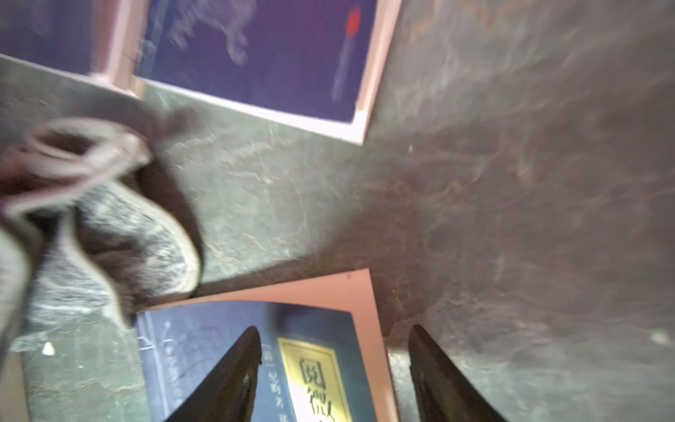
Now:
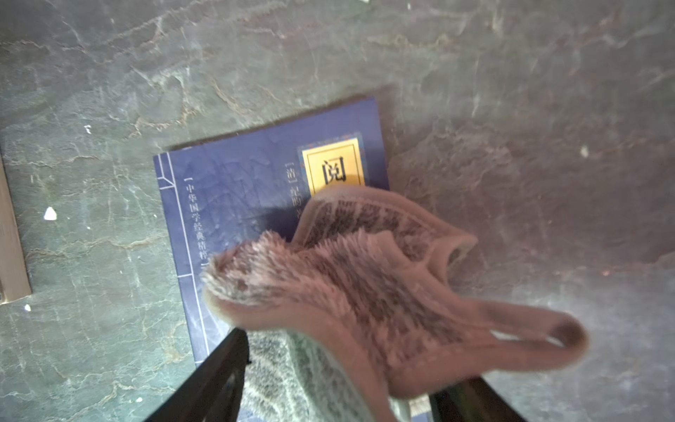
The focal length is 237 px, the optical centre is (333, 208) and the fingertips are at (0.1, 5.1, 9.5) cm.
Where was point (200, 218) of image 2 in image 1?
[179, 383]
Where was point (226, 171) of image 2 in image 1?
[205, 335]
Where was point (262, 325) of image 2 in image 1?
out of view
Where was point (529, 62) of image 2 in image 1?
[572, 217]
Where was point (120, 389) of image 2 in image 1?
out of view
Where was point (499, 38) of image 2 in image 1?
[528, 186]
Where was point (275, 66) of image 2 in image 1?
[261, 213]
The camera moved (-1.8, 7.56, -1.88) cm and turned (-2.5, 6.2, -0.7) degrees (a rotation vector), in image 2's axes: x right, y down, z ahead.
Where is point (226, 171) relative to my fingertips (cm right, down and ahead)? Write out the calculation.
Same point in image 1: (205, 335)
Lens distortion: small
With the camera's turn undone = (205, 335) rotated by (2.5, -6.2, 0.7) degrees = (172, 328)
Shift in y = 328 - 171 = 157 px
Pixels from centre = 328 - 208 = 120 px
Depth = (focal length * move down - pixels from centre * move ahead) / shift = (237 * 7.56 - 120 * (-1.88)) / 157 = (1791.72 - (-225.6)) / 157 = 2017.32 / 157 = 12.8 cm
Right of the camera = (x - centre x) * depth / focal length = (226 - 333) * 12.8 / 237 = -5.8 cm
Down from the camera = (y - centre y) * depth / focal length = (171 - 208) * 12.8 / 237 = -2.0 cm
From the fingertips = (right, down, depth) - fingertips = (-5.8, -2.0, 12.8) - (0.1, 5.1, 9.5) = (-5.9, -7.1, 3.3) cm
Between the fingers? no
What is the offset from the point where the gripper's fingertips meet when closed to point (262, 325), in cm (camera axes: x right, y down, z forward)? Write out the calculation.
Same point in image 1: out of view, so can't triangulate
Depth by eye ~ 8.5 cm
Right of the camera ~ -2.6 cm
Down from the camera ~ 3.9 cm
From the fingertips = (right, down, depth) - fingertips = (-2.6, 3.9, 8.5) - (0.1, 5.1, 9.5) = (-2.7, -1.2, -1.0) cm
Between the fingers? maybe
